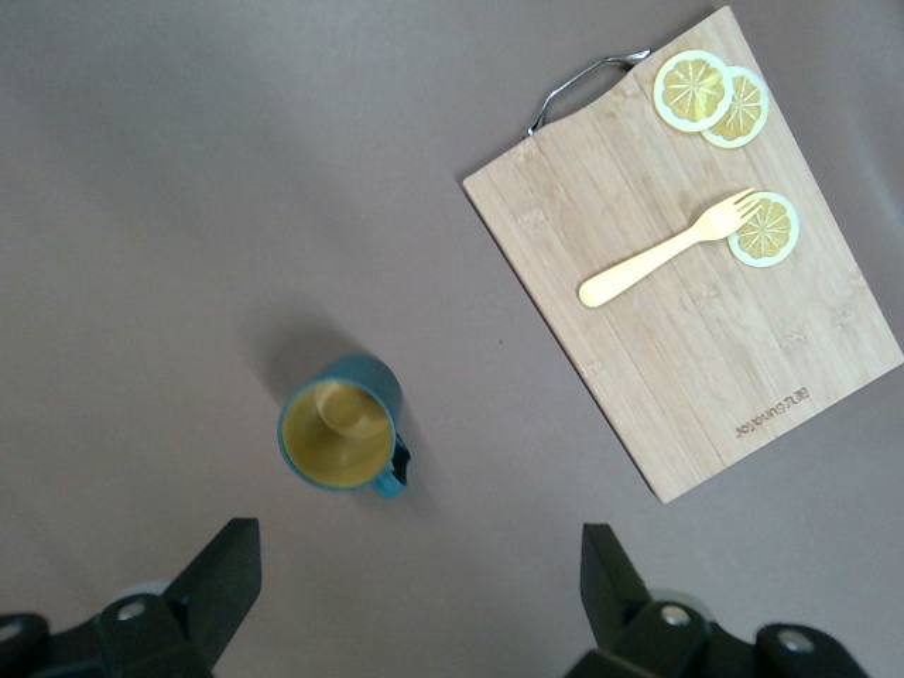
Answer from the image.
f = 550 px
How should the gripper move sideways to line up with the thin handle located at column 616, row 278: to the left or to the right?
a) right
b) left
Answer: a) right
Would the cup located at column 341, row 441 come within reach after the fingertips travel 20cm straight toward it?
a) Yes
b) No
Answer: b) No
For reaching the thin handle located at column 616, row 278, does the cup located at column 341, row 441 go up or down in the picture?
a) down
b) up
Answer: b) up
